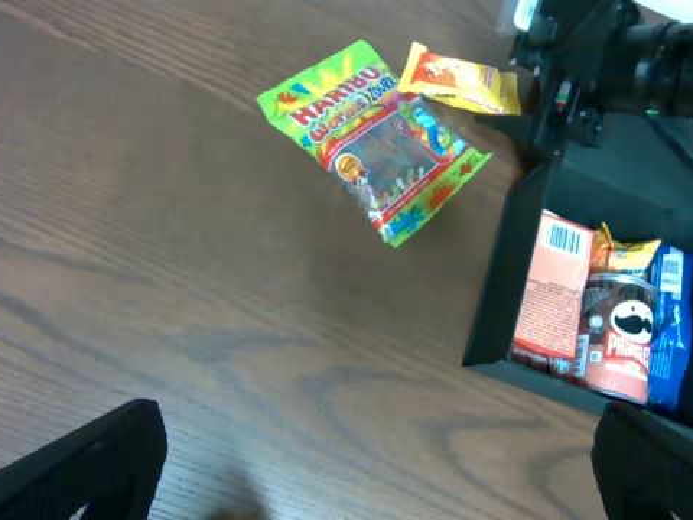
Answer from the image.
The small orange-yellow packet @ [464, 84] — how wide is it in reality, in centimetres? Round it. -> That'd be about 5 centimetres.
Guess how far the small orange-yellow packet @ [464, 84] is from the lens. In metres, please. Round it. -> Roughly 0.46 metres.
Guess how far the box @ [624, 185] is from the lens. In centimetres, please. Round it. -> The camera is 42 centimetres from the box @ [624, 185].
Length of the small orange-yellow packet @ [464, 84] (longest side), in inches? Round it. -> Roughly 5 inches at its longest.
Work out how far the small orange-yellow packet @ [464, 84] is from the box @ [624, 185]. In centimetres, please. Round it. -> Approximately 18 centimetres.
